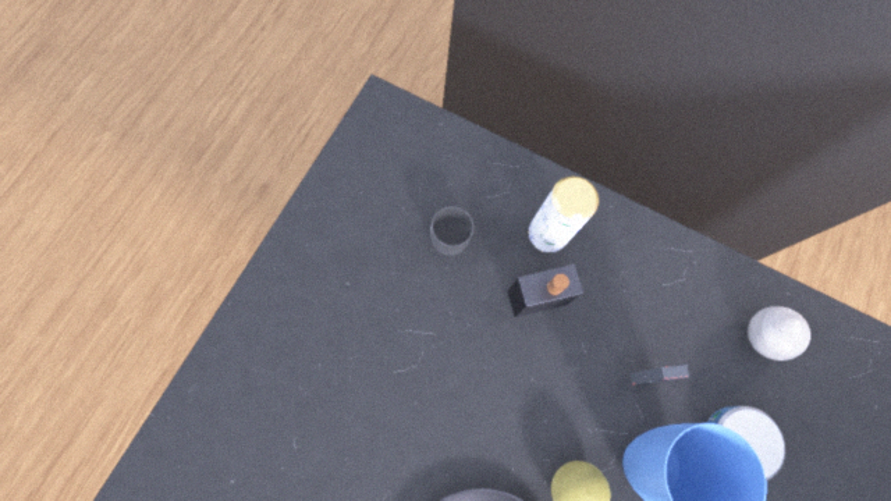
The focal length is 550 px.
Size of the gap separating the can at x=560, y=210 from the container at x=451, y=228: 7.9 centimeters
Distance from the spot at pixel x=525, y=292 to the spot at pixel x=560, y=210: 10.3 centimeters
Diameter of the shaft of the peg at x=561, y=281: 1.8 centimeters
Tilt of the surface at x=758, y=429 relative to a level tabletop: 0 deg
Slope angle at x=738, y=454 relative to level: 89 deg
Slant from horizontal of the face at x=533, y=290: 0 deg
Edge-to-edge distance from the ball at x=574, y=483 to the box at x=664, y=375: 11.4 centimeters
